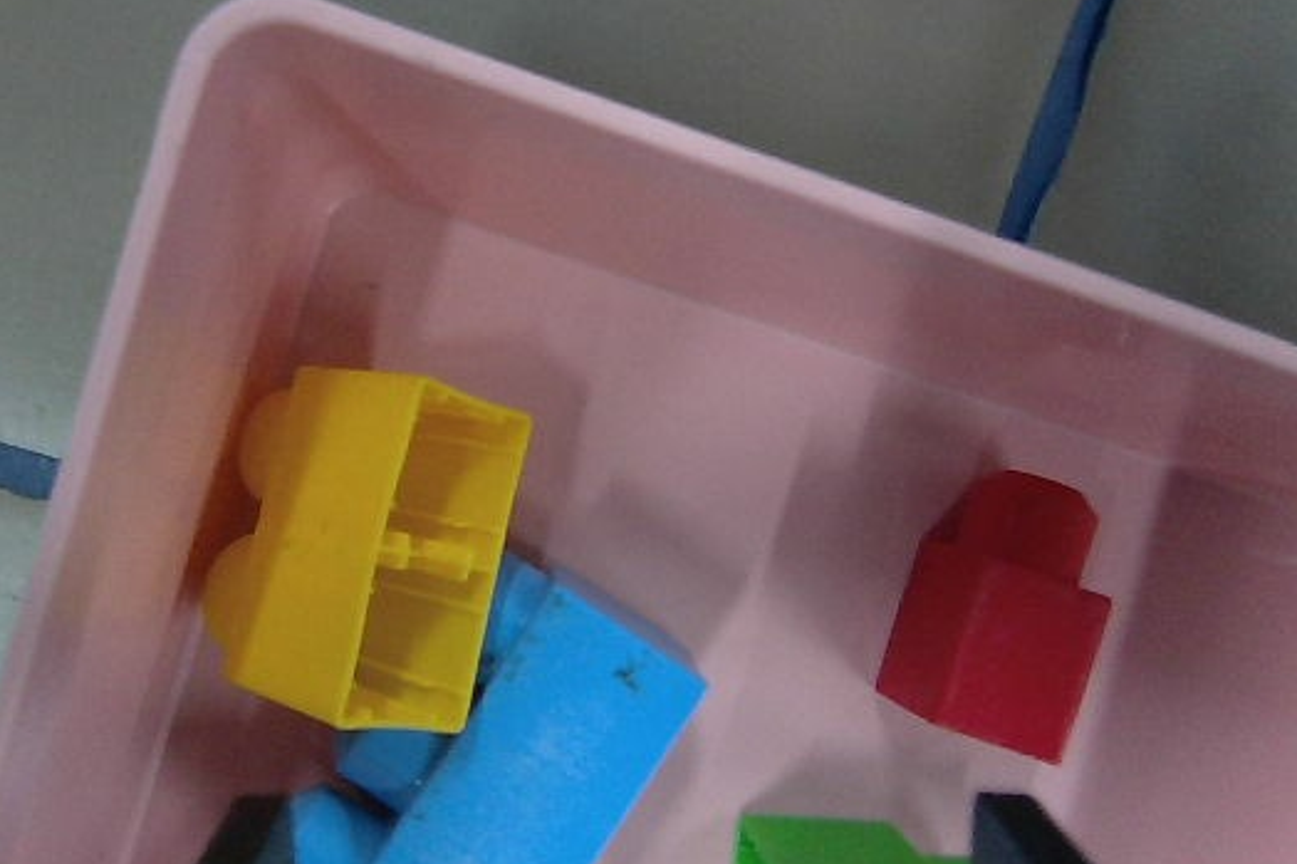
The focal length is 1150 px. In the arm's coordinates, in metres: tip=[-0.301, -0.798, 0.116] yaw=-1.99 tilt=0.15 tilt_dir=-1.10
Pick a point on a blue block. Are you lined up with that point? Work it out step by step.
Blue block: at (577, 719)
Spot straight below the gripper: (584, 683)
Error right in the image ≈ -0.001 m
Error up in the image ≈ -0.007 m
Image right, in the arm's axes = (cos(yaw), sin(yaw)) = (cos(-1.99), sin(-1.99)) = (-0.407, -0.913)
Image up, in the arm's axes = (-sin(yaw), cos(yaw)) = (0.913, -0.407)
Move = error right · image right + error up · image up = -0.001 · (-0.407, -0.913) + (-0.007) · (0.913, -0.407) = (-0.006, 0.004) m
Goal = tip + move = (-0.301, -0.798) + (-0.006, 0.004) = (-0.307, -0.794) m
Distance to move = √((-0.006)² + 0.004²) = 0.007 m
Lined up (within 0.02 m)? 0.007 < 0.02, so yes
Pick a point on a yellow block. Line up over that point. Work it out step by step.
Yellow block: at (345, 612)
Spot straight below the gripper: (584, 683)
Error right in the image ≈ -0.045 m
Error up in the image ≈ 0.020 m
Image right, in the arm's axes = (cos(yaw), sin(yaw)) = (cos(-1.99), sin(-1.99)) = (-0.407, -0.913)
Image up, in the arm's axes = (-sin(yaw), cos(yaw)) = (0.913, -0.407)
Move = error right · image right + error up · image up = -0.045 · (-0.407, -0.913) + 0.020 · (0.913, -0.407) = (0.037, 0.033) m
Goal = tip + move = (-0.301, -0.798) + (0.037, 0.033) = (-0.264, -0.765) m
Distance to move = √(0.037² + 0.033²) = 0.050 m
Already lined up (within 0.02 m)? 0.050 ≥ 0.02, so no
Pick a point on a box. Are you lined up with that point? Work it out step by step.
Box: at (763, 360)
Spot straight below the gripper: (584, 683)
Error right in the image ≈ 0.047 m
Error up in the image ≈ 0.067 m
Image right, in the arm's axes = (cos(yaw), sin(yaw)) = (cos(-1.99), sin(-1.99)) = (-0.407, -0.913)
Image up, in the arm's axes = (-sin(yaw), cos(yaw)) = (0.913, -0.407)
Move = error right · image right + error up · image up = 0.047 · (-0.407, -0.913) + 0.067 · (0.913, -0.407) = (0.042, -0.070) m
Goal = tip + move = (-0.301, -0.798) + (0.042, -0.070) = (-0.259, -0.868) m
Distance to move = √(0.042² + (-0.070)²) = 0.082 m
Lined up (within 0.02 m)? 0.082 ≥ 0.02, so no
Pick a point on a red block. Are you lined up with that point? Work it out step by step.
Red block: at (996, 637)
Spot straight below the gripper: (584, 683)
Error right in the image ≈ 0.090 m
Error up in the image ≈ 0.005 m
Image right, in the arm's axes = (cos(yaw), sin(yaw)) = (cos(-1.99), sin(-1.99)) = (-0.407, -0.913)
Image up, in the arm's axes = (-sin(yaw), cos(yaw)) = (0.913, -0.407)
Move = error right · image right + error up · image up = 0.090 · (-0.407, -0.913) + 0.005 · (0.913, -0.407) = (-0.032, -0.084) m
Goal = tip + move = (-0.301, -0.798) + (-0.032, -0.084) = (-0.333, -0.882) m
Distance to move = √((-0.032)² + (-0.084)²) = 0.090 m
Lined up (within 0.02 m)? 0.090 ≥ 0.02, so no
